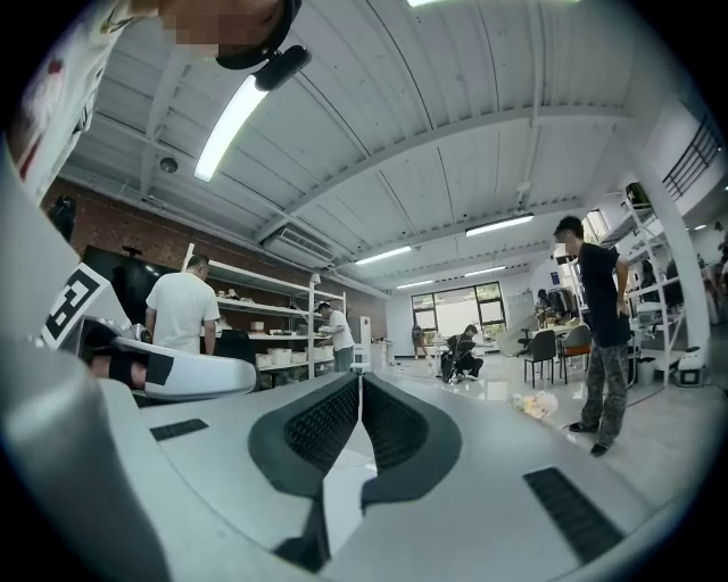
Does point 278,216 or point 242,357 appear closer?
point 242,357

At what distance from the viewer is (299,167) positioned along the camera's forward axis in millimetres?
1757

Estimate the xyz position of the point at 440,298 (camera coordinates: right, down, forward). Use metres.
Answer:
(2.807, 0.327, 5.631)

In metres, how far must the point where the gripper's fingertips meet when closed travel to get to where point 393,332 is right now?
6.409

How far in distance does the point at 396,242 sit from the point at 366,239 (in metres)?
0.621

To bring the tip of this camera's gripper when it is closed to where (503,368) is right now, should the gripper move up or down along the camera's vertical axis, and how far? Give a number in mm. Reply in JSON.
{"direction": "down", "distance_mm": 1704}

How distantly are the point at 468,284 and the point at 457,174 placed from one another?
4.368 metres

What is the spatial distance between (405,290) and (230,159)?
19.658ft

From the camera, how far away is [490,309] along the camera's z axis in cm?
490.8

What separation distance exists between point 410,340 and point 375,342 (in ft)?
4.228

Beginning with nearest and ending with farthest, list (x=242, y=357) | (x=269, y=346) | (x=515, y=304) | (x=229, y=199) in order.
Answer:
(x=242, y=357) → (x=229, y=199) → (x=269, y=346) → (x=515, y=304)

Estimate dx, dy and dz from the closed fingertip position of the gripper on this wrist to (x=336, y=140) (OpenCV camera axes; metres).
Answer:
(-0.237, -1.607, 1.360)

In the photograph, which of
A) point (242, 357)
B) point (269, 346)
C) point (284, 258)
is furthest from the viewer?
point (284, 258)

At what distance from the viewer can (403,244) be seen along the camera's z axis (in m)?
3.388

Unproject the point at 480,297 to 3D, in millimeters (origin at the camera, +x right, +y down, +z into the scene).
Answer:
(4094, 282, 5140)

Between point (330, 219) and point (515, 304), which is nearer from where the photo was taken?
point (330, 219)

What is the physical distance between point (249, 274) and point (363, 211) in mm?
1949

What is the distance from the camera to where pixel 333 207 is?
2486mm

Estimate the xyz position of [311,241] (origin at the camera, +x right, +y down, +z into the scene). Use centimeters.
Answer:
(-89.5, -87.8, 306.9)

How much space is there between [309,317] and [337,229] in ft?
5.457

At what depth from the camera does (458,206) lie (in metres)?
2.406

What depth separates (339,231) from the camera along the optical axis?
3103 millimetres

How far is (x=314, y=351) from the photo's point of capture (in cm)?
283.4

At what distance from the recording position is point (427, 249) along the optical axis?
3.898m

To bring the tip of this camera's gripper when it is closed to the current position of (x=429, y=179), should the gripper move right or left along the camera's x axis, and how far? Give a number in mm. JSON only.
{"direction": "right", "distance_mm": 927}

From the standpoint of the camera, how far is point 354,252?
3.974 meters

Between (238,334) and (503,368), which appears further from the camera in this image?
(503,368)
